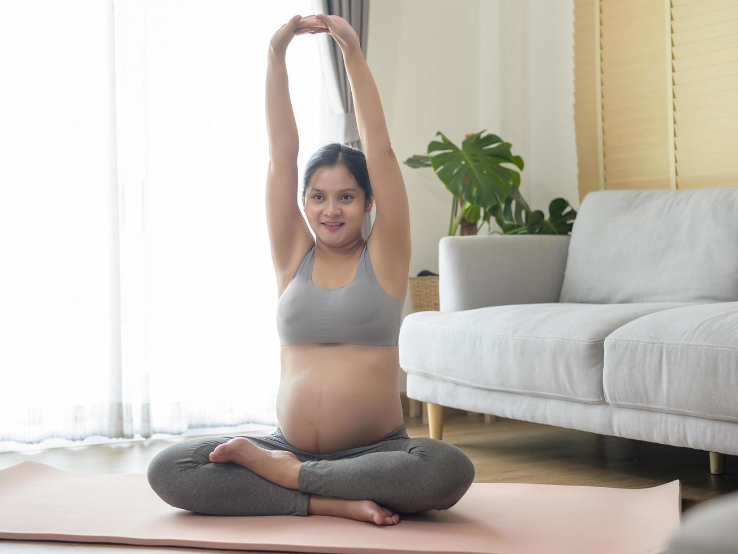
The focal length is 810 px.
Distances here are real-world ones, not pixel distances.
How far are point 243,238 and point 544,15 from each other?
1988 mm

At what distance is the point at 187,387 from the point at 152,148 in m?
0.96

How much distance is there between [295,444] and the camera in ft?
6.14

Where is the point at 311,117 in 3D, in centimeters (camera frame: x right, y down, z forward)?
(-25, -70, 356)

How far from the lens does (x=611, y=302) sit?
300 centimetres

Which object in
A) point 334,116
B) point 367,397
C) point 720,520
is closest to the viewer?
point 720,520

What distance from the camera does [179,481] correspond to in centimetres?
178

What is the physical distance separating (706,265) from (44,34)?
252 centimetres

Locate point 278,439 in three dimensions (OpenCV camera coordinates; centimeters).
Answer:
(-22, 39, 192)

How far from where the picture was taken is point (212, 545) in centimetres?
160

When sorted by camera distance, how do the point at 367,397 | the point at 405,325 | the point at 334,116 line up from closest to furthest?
the point at 367,397
the point at 405,325
the point at 334,116

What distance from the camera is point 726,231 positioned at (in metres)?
2.72

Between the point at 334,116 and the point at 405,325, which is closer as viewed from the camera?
the point at 405,325

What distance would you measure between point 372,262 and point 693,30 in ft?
7.27

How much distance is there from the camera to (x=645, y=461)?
262 centimetres

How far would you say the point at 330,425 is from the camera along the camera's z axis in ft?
5.94

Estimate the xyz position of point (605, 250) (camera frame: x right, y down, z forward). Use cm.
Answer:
(89, -10, 307)

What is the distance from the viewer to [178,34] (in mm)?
3275

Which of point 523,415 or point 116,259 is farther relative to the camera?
point 116,259

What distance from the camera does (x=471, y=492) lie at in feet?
6.92

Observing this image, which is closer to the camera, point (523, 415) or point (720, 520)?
point (720, 520)

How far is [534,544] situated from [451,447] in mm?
264

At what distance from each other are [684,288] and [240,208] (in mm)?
1742
